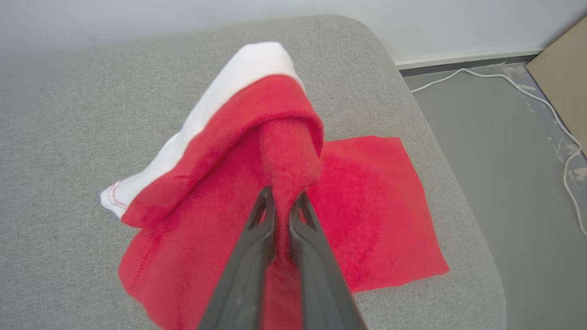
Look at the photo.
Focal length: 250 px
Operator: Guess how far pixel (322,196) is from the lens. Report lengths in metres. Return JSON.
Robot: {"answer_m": 0.229}
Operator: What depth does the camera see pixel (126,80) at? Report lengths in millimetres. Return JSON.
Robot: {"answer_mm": 283}
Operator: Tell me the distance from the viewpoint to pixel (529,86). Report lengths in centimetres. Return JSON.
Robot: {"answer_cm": 79.4}
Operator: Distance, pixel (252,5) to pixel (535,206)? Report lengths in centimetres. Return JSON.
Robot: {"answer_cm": 85.1}
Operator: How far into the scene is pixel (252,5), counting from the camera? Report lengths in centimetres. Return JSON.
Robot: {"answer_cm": 45.0}
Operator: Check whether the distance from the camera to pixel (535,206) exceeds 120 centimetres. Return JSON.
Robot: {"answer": false}
